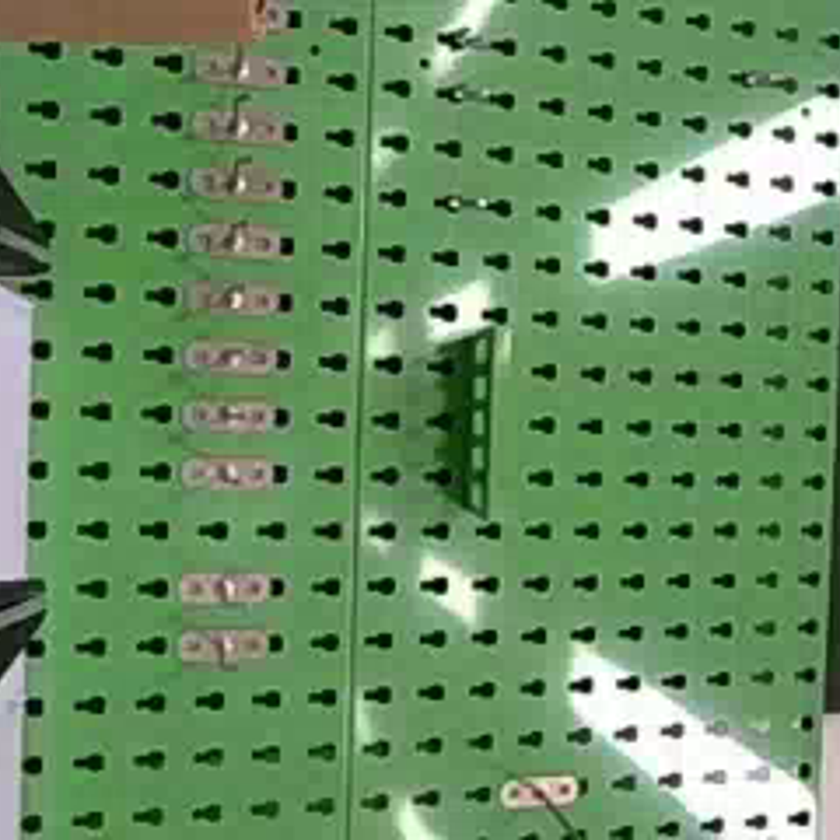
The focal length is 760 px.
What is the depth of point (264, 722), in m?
0.74
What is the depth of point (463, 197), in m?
0.77
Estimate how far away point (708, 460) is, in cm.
82.0
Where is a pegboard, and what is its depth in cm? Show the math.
Location: (537, 526)
Endpoints: (36, 420), (831, 420)
Size in pixels = 831 − 36 = 795 px
Real size ≈ 84.0 cm
Distance = focal length × real size / size in pixels = 760 × 84.0 / 795 = 80.3 cm
